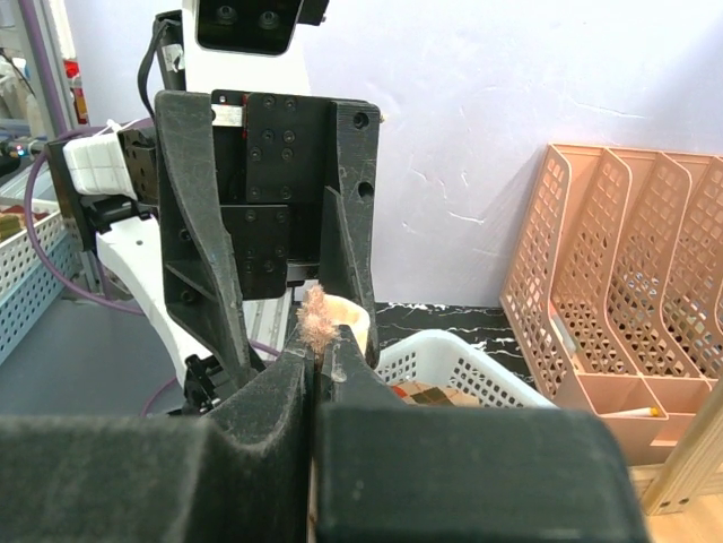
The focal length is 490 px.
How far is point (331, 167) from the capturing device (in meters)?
0.224

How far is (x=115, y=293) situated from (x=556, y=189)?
2.146 feet

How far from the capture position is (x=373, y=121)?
22.7cm

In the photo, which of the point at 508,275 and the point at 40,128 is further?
the point at 40,128

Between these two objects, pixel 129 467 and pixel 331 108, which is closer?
pixel 129 467

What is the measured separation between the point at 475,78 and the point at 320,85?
7.91 inches

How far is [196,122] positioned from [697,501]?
648 mm

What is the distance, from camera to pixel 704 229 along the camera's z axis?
709 millimetres

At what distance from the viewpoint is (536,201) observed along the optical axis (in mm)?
721

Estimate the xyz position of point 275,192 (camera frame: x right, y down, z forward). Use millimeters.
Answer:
(-41, -37, 230)

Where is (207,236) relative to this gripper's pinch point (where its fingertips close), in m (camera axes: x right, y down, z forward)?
(-0.048, -0.032, 0.040)

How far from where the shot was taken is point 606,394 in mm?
590

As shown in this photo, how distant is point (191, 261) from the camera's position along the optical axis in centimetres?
21.3

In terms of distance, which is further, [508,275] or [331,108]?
[508,275]

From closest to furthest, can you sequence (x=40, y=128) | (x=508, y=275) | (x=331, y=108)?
(x=331, y=108) < (x=508, y=275) < (x=40, y=128)

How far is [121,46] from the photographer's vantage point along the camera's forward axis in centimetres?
61.2

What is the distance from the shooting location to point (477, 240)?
78.2 cm

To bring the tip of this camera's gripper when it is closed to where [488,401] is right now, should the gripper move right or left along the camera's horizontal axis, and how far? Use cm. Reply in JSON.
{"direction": "right", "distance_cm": 15.5}

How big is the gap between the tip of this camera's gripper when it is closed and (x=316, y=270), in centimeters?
11.1

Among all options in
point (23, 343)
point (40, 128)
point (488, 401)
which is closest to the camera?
point (488, 401)

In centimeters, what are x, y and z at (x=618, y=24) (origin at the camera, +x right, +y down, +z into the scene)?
(31.5, -30.2, 60.5)

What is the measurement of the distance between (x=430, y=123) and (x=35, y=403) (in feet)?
2.022

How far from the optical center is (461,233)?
0.774 metres

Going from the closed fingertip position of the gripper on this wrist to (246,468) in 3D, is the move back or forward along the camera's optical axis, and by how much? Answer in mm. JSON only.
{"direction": "back", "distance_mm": 103}

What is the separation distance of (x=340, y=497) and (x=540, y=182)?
0.737m

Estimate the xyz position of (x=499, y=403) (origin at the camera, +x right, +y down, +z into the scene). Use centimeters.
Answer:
(15.3, 14.6, 54.3)

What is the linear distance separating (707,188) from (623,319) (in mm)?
221
